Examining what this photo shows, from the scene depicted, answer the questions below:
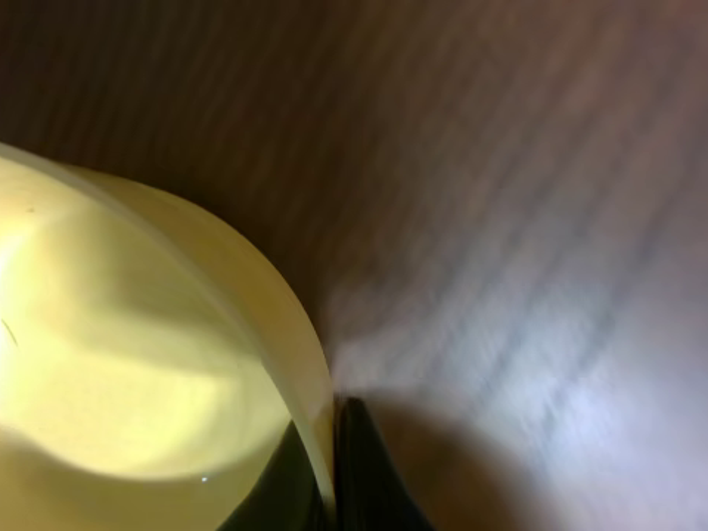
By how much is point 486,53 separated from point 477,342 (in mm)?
62

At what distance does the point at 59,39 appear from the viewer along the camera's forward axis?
96 mm

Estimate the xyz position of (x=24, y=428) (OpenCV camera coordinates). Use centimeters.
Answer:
(-8.9, 4.4, 12.4)

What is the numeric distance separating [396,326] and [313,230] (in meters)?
0.03

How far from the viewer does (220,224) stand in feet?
0.34

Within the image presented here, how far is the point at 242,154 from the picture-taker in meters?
0.10

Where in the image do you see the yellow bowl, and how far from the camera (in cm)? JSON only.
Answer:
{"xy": [81, 325], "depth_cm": 11.4}

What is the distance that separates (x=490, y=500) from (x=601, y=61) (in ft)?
0.35

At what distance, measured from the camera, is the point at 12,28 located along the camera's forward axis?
0.10m

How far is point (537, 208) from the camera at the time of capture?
4.01 inches

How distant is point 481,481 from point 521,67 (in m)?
0.10

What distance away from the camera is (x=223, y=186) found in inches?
4.08

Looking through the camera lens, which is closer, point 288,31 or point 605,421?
point 288,31

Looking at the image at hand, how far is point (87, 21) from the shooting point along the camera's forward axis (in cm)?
9.4

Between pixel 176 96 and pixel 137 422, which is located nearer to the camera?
pixel 176 96

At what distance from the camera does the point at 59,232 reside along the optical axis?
0.11m

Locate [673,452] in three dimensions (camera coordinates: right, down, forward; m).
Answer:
(0.076, 0.045, 0.118)
